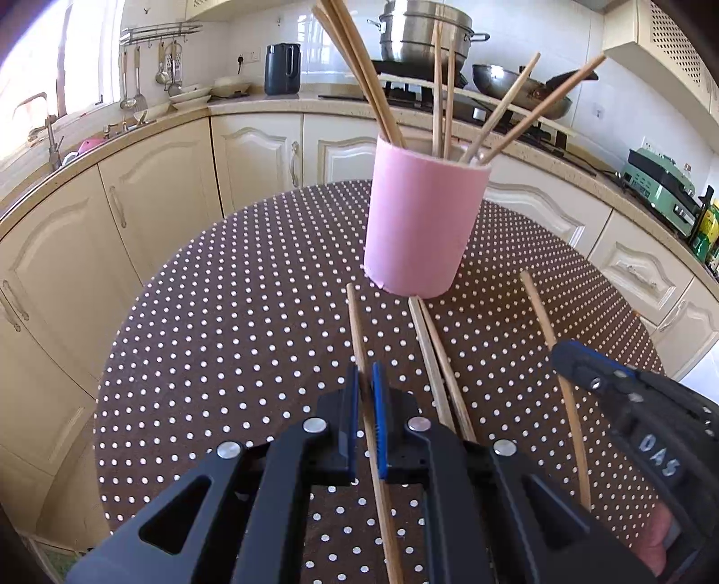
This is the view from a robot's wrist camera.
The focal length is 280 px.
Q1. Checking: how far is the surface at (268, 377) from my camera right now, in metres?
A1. 0.157

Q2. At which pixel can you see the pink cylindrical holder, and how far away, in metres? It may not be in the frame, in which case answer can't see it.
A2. (425, 225), 0.171m

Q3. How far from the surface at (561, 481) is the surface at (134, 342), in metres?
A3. 0.315

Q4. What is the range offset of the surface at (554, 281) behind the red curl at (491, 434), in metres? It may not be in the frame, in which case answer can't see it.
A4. can't see it

